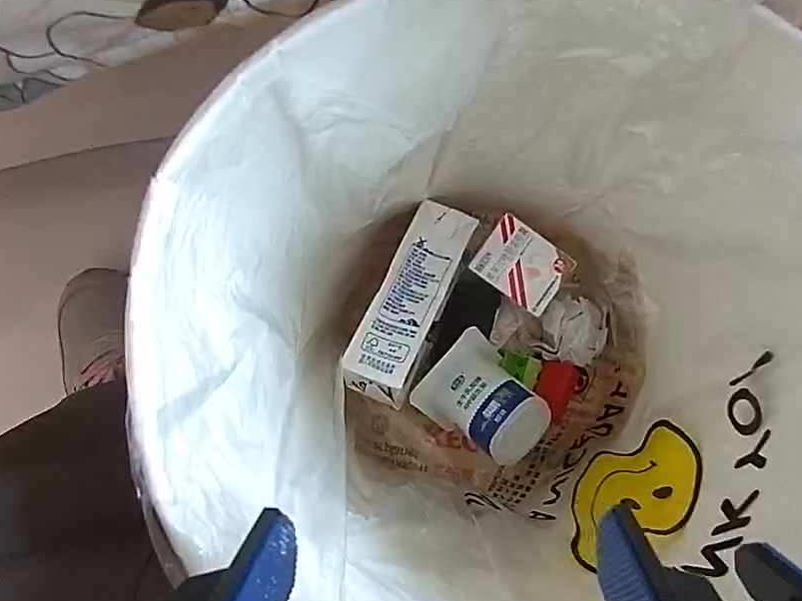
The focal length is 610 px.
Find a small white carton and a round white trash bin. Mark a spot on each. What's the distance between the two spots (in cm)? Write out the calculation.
Small white carton: at (381, 356), depth: about 34.1 cm
Round white trash bin: at (646, 113), depth: about 21.9 cm
Offset across the image: about 15.0 cm
Depth offset = 34.1 - 21.9 = 12.2 cm
Total distance = sqrt(offset across the image^2 + depth offset^2) = sqrt(15.0^2 + 12.2^2) = 19.3 cm
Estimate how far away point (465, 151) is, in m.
0.285
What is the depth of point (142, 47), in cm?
13.8
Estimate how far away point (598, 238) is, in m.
0.370
